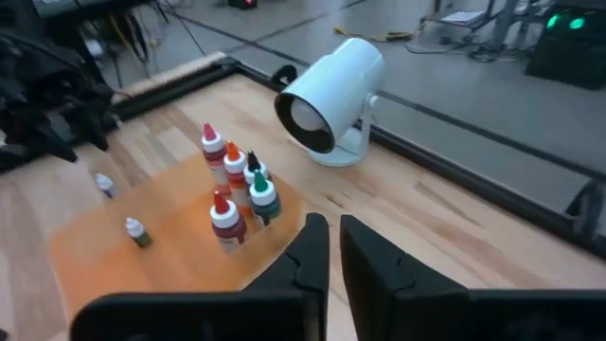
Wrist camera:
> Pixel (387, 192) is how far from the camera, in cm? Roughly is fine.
45 cm.
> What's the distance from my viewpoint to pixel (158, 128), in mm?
636 mm.
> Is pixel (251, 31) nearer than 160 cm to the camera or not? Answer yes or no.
No.
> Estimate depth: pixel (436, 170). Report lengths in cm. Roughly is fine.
47 cm.
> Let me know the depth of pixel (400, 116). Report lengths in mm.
2128 mm.
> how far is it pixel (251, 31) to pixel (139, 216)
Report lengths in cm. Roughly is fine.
369 cm.
